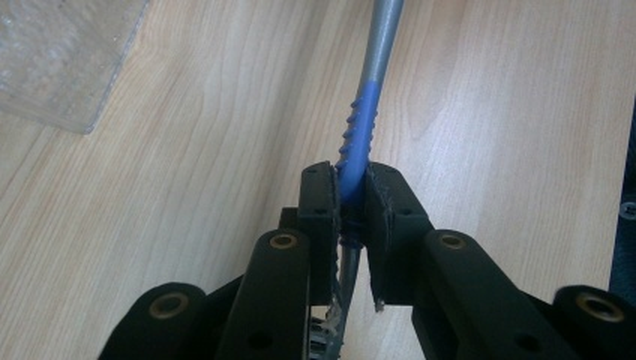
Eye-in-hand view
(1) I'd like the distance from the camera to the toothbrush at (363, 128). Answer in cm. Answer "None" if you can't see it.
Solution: 9cm.
